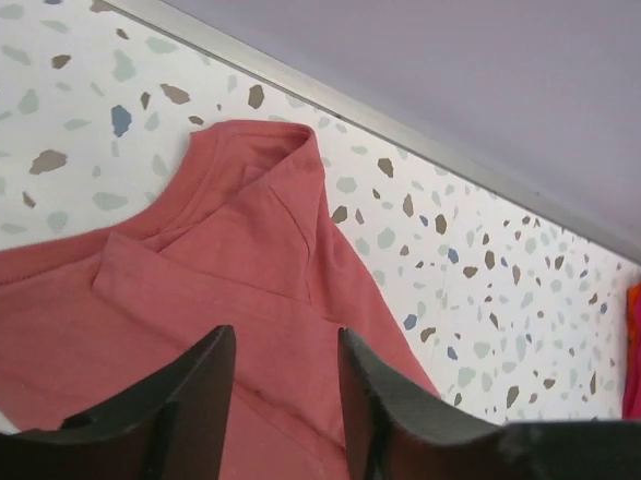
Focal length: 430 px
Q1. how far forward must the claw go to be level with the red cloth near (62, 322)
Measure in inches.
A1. Along the tool axis, the red cloth near (62, 322) sits beyond the tool tip by 2.6 in.

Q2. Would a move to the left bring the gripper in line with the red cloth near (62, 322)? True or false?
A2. true

